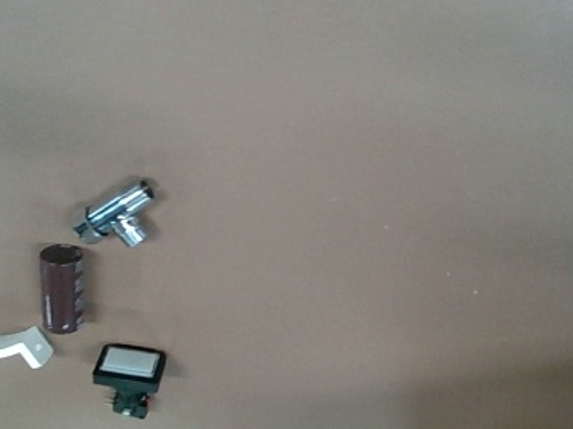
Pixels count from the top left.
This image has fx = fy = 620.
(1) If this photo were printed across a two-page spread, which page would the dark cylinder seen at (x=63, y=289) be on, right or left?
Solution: left
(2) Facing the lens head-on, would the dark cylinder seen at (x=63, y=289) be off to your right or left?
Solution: right
